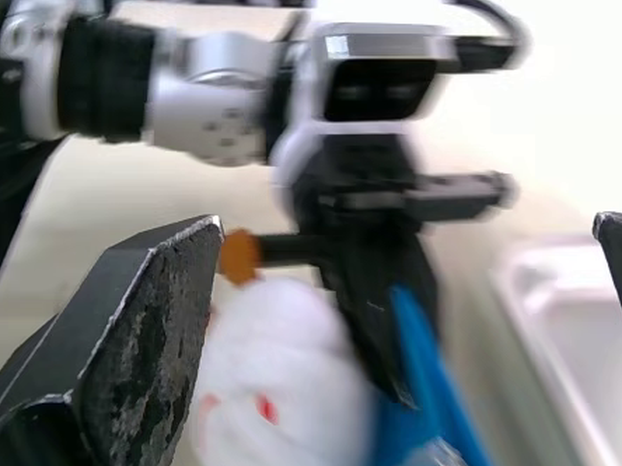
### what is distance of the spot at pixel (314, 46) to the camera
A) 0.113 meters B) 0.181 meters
B

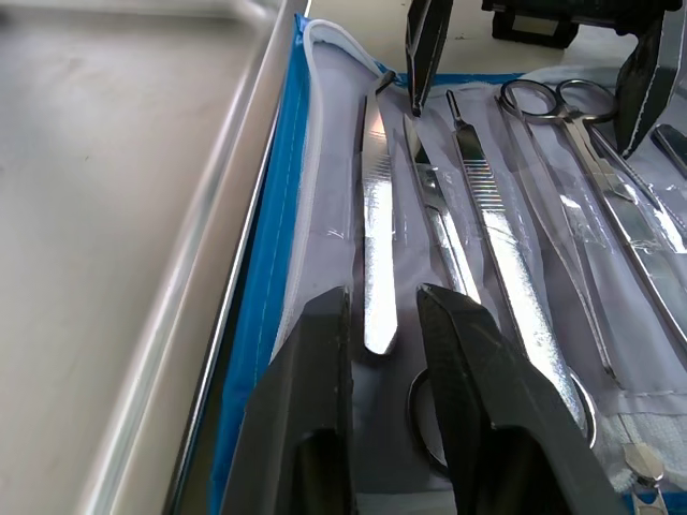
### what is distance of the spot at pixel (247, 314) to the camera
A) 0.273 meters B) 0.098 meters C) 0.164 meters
B

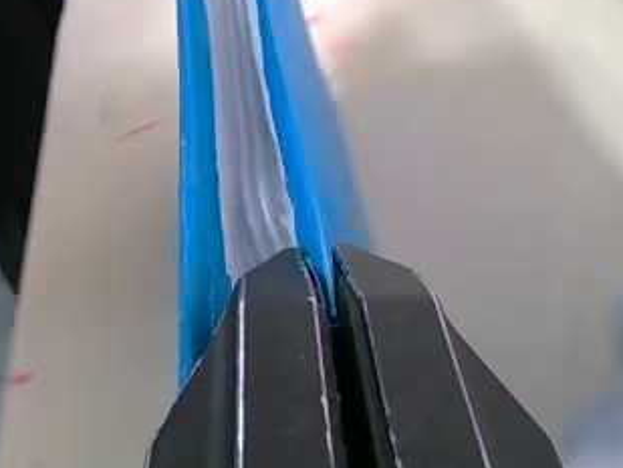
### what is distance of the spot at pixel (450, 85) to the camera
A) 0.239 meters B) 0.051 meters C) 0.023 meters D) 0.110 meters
A

